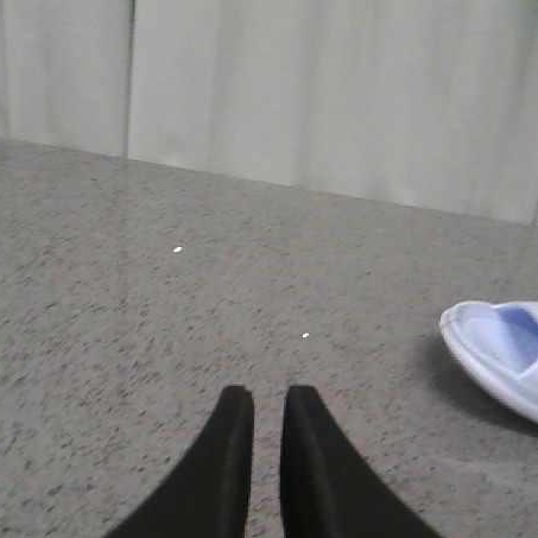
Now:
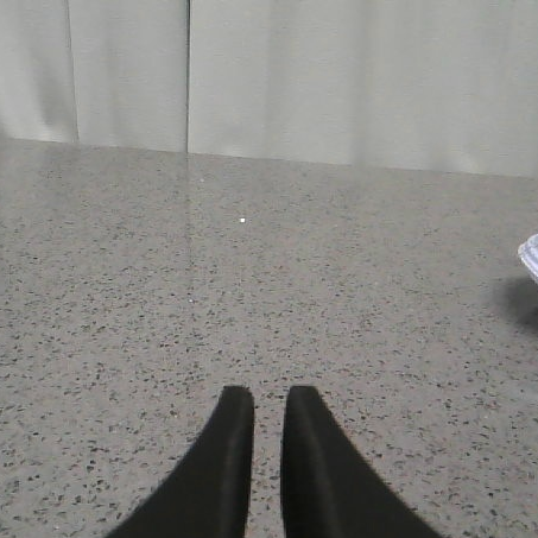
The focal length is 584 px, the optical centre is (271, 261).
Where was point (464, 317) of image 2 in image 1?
[387, 380]
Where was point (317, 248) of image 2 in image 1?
[251, 289]
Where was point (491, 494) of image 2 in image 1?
out of view
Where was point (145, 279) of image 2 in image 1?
[70, 320]
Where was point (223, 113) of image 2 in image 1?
[167, 122]
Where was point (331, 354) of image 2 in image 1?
hidden
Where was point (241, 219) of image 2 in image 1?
[177, 248]
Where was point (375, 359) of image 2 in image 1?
hidden
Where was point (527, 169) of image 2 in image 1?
[460, 205]
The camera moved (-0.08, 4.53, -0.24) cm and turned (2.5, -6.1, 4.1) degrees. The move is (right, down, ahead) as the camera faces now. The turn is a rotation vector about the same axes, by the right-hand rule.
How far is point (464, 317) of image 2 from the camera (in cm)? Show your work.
In image 1: (387, 380)
Lens distortion: small
Without the rotation = (387, 380) rotated by (-2.5, 6.1, -4.1) degrees = (464, 399)
Shift in y = 399 - 317 = 82 px
Pixels from centre = 399 - 261 = 138 px
Depth = (focal length · move down - pixels from centre · move ahead) / shift = (584 · 4.53 - 138 · (-0.24)) / 82 = (2645.52 - (-33.12)) / 82 = 2678.64 / 82 = 32.7 cm
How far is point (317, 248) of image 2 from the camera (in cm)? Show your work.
In image 1: (251, 289)
Lens distortion: small
Without the rotation = (251, 289) rotated by (-2.5, 6.1, -4.1) degrees = (316, 314)
Shift in y = 314 - 248 = 66 px
Pixels from centre = 314 - 261 = 53 px
Depth = (focal length · move down - pixels from centre · move ahead) / shift = (584 · 4.53 - 53 · (-0.24)) / 66 = (2645.52 - (-12.72)) / 66 = 2658.24 / 66 = 40.3 cm
